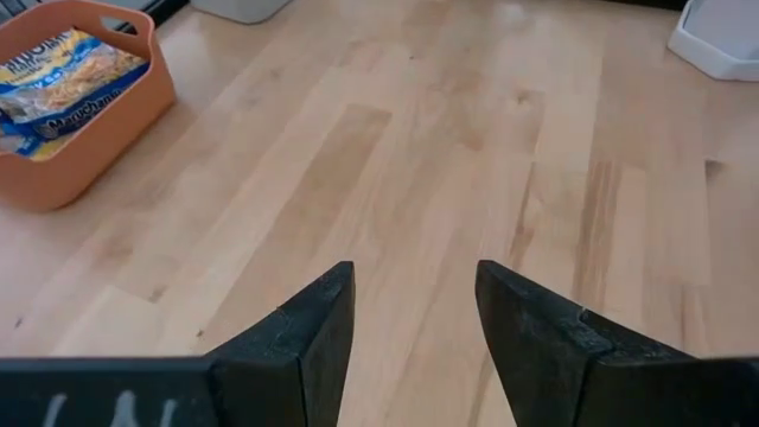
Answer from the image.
**Tell me the sideways distance I'd have to cover to line up with the orange bin near x=43, y=184. A rough figure will do.**
28 centimetres to the left

**What is the forward (approach-axis) distance from the jaw tips to the orange bin near x=43, y=184? A rough figure will do.**
20 centimetres

